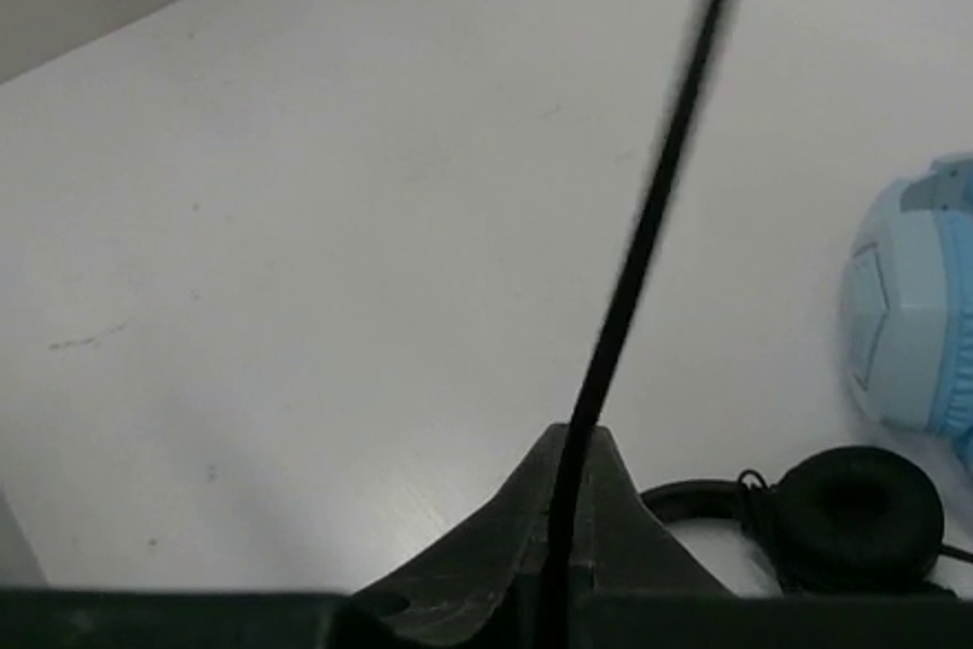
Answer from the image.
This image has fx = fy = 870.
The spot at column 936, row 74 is 0.000m above the table.
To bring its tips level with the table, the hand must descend 0.241m.
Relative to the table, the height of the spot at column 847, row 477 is 0.040m.
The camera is 0.374m above the table.
